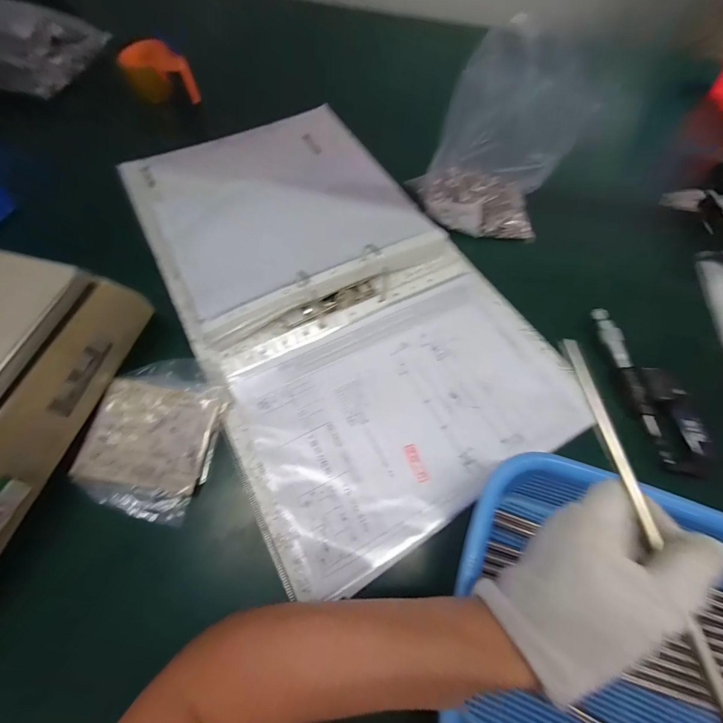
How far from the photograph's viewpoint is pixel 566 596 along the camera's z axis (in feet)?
0.551

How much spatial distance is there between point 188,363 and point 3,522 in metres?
0.177

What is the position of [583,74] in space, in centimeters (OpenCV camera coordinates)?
(22.6, -29.2, 34.9)

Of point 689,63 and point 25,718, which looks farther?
point 689,63

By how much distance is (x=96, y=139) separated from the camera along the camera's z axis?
0.680m

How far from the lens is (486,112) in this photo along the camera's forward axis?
389 millimetres

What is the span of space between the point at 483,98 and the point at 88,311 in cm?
45.5

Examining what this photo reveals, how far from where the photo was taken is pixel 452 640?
0.608 feet

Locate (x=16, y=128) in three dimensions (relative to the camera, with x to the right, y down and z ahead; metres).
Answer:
(-0.508, -0.344, 0.505)

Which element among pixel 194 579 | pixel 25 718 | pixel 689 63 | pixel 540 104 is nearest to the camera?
pixel 25 718

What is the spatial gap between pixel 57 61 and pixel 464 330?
0.776 m

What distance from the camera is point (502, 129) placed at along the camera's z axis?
0.397 m

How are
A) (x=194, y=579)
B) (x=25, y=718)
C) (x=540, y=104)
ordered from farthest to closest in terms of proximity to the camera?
(x=194, y=579)
(x=540, y=104)
(x=25, y=718)

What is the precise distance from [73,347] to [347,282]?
0.863 feet

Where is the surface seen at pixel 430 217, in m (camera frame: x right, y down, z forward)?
(0.095, -0.198, 0.470)

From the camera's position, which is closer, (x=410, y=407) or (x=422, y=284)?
(x=410, y=407)

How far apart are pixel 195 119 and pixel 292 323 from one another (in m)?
0.520

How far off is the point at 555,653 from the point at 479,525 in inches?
3.25

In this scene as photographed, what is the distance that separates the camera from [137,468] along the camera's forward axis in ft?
0.992

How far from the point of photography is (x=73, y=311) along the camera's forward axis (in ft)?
0.926

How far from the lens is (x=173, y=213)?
1.409ft

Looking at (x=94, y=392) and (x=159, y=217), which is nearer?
(x=94, y=392)

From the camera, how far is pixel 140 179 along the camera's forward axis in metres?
0.480
